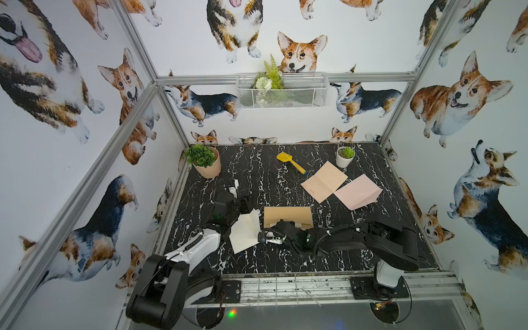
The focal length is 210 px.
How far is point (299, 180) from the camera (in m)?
1.081
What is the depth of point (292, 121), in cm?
116.6
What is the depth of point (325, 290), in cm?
76.4
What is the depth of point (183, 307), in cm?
45.3
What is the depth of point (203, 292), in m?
0.601
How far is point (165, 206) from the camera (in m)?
1.032
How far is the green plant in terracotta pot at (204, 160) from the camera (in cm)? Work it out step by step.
Physical size ≈ 18.9 cm
Edges: (190, 145), (219, 174)
Size in the image = sqrt((219 - 190)^2 + (174 - 145)^2) = 41 px
Depth = focal length * physical size / size in the image = 210 * 18.9 / 41 = 96.8 cm
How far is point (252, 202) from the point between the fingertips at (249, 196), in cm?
5.3
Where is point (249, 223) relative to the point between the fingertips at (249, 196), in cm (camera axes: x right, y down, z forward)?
-0.2, 13.2, 4.3
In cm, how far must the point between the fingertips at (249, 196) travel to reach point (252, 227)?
14.2
